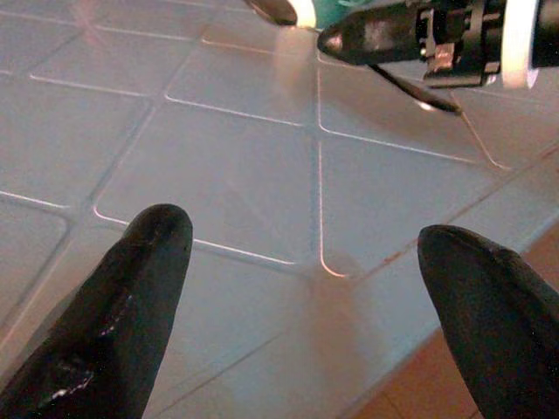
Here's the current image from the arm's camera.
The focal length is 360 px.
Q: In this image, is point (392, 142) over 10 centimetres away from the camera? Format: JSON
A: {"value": true}
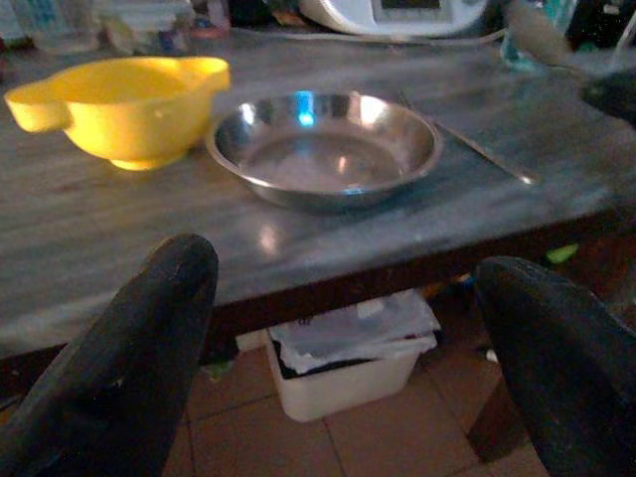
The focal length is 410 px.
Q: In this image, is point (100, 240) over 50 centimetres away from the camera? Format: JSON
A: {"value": false}
